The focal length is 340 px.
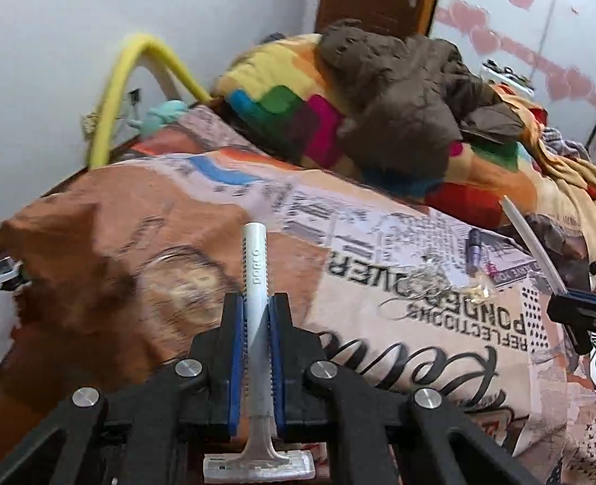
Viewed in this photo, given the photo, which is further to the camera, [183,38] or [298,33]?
[298,33]

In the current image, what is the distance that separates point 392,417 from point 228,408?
1.52 inches

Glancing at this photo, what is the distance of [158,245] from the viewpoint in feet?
1.18

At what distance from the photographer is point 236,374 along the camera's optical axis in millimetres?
82

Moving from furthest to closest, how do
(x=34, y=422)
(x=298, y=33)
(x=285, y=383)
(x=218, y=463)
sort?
1. (x=298, y=33)
2. (x=34, y=422)
3. (x=218, y=463)
4. (x=285, y=383)

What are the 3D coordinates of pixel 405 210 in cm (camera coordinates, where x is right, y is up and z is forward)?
(18.7, 5.2, 55.9)

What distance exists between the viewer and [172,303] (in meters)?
0.33

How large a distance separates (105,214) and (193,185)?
148 mm

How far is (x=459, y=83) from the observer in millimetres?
615

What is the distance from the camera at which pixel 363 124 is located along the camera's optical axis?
565mm

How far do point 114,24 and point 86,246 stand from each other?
3.372 ft

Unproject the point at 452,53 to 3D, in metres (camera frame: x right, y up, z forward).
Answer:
(0.388, 0.442, 0.657)

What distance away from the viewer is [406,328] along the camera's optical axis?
0.39 metres

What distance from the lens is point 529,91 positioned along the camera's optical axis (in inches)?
56.87

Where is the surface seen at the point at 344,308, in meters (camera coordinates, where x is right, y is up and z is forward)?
(0.056, -0.079, 0.395)

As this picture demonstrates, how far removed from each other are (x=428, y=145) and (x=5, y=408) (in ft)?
3.59

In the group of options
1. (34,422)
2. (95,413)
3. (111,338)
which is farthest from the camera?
(34,422)

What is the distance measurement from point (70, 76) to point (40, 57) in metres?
0.15

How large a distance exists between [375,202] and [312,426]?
52.2cm

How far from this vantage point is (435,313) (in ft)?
1.36

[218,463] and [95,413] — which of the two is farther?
[218,463]

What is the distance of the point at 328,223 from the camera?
50.4 cm
